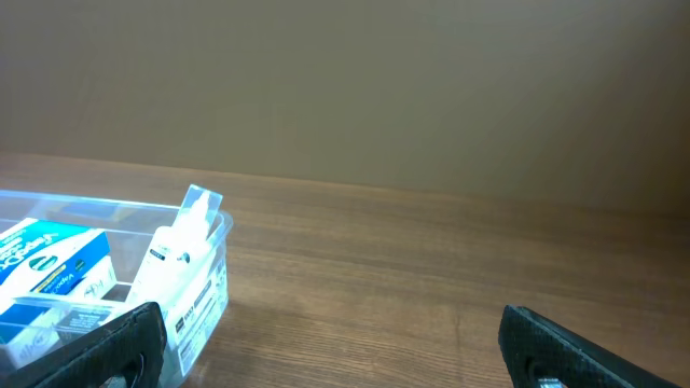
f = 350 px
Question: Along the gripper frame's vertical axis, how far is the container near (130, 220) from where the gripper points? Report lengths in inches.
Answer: 3.6 in down

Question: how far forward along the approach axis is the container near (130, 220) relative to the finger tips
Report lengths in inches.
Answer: around 8.6 in

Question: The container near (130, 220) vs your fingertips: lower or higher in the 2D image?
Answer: higher

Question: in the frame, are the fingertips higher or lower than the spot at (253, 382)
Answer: higher

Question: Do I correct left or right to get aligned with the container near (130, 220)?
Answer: left

